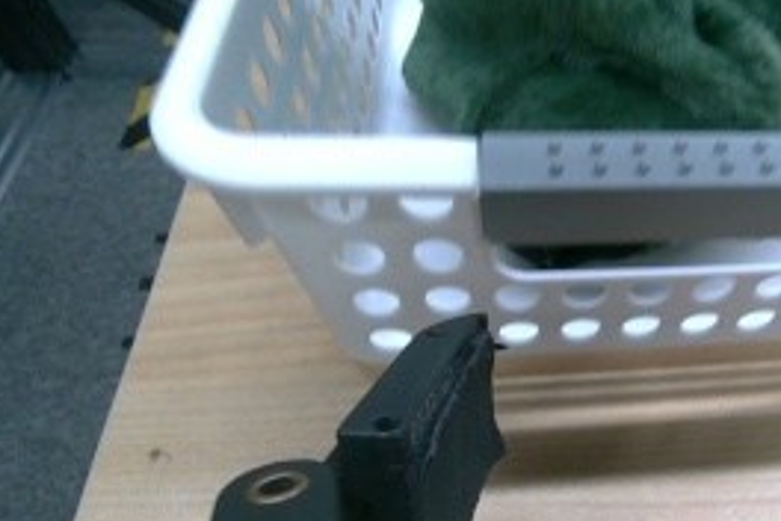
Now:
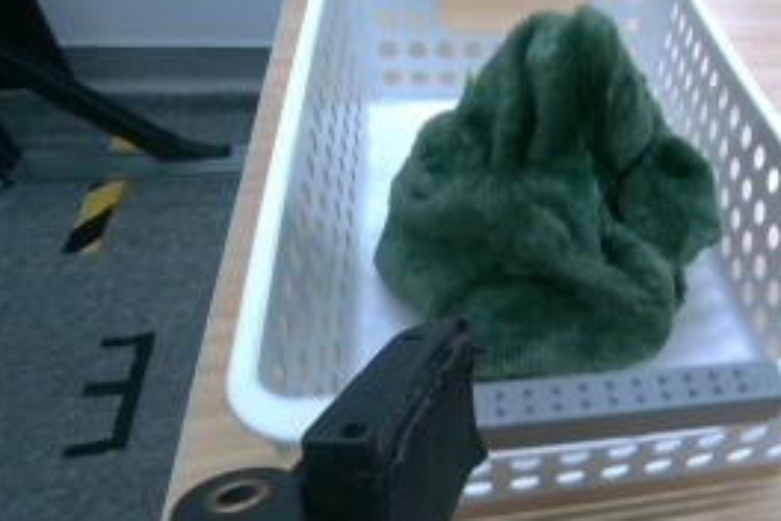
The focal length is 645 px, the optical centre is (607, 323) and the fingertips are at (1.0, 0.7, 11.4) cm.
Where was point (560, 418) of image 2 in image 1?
[644, 187]
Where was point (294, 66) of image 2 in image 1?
out of view
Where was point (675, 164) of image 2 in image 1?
out of view
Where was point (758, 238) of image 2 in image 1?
out of view
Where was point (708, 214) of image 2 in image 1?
out of view
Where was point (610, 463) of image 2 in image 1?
[695, 309]
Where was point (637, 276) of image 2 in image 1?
[742, 63]
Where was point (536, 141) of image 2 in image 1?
out of view
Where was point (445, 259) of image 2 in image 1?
[487, 53]
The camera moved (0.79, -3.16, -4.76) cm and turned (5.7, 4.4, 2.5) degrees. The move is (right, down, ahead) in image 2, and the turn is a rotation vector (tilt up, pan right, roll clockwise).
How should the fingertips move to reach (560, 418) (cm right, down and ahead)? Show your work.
Match in image 1: (644, 187)
Lens distortion: small
Without the rotation = (644, 187) rotated by (-5.7, -4.4, -2.5) degrees = (590, 253)
Parallax in y = 253 − 418 = -165 px
Pixels from centre = 253 − 323 = -70 px
Depth = (focal length × move down − pixels from centre × move ahead) ÷ parallax = (645 × (-3.16) − (-70) × (-4.76)) ÷ (-165) = (-2038.2 − 333.2) ÷ (-165) = -2371.4 ÷ (-165) = 14.4 cm
Right of the camera = (x − centre x) × depth ÷ focal length = (560 − 607) × 14.4 ÷ 645 = -1.0 cm
Down from the camera = (y − centre y) × depth ÷ focal length = (418 − 323) × 14.4 ÷ 645 = 2.1 cm
Offset = (right, down, depth) − fingertips = (-1.0, 2.1, 14.4) − (1.0, 0.7, 11.4) = (-2.0, 1.4, 3.0) cm
Would closing now pinch that exact spot? no
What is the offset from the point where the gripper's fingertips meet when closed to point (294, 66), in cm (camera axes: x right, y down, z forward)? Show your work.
Match in image 1: out of view, so can't triangulate
Depth ≈ 21.9 cm
Right of the camera = (x − centre x) × depth ÷ focal length = (294 − 607) × 21.9 ÷ 645 = -10.6 cm
Down from the camera = (y − centre y) × depth ÷ focal length = (66 − 323) × 21.9 ÷ 645 = -8.7 cm
Offset = (right, down, depth) − fingertips = (-10.6, -8.7, 21.9) − (1.0, 0.7, 11.4) = (-11.6, -9.4, 10.5) cm
Would closing now pinch that exact spot? no
